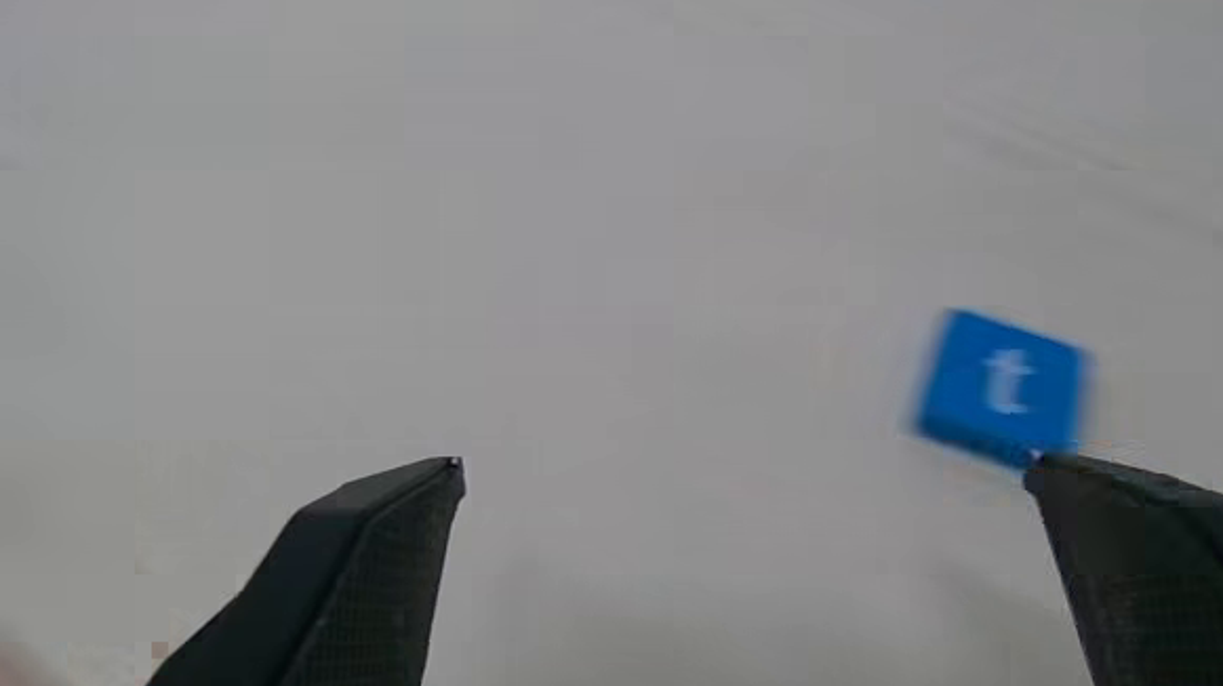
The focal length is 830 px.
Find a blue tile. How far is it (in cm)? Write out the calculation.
Position in the image: (1003, 396)
Edges: (934, 370), (1078, 417)
Apparent size = √((1078 - 934)² + (417 - 370)²) = 151 px
Actual size ≈ 3.2 cm
Depth = focal length × actual size / apparent size = 830 × 3.2 / 151 = 17.6 cm
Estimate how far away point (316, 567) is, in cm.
6.9
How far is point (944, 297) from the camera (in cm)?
20.2
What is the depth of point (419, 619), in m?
0.087
